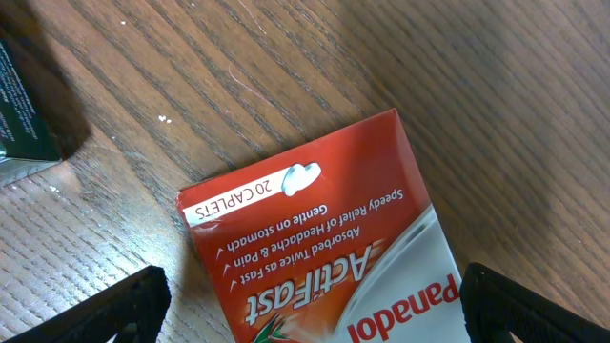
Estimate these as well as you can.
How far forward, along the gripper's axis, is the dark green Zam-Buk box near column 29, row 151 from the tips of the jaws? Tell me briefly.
Looks like 0.016 m.
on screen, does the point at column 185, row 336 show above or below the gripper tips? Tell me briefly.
The point at column 185, row 336 appears below the gripper tips in the picture.
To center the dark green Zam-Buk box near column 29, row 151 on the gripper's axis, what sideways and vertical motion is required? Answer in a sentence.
Move the gripper 0.085 m to the left and 0.037 m up.
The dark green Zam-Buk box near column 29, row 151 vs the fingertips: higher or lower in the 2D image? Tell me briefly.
In the 2D image, the dark green Zam-Buk box near column 29, row 151 appears higher than the fingertips.
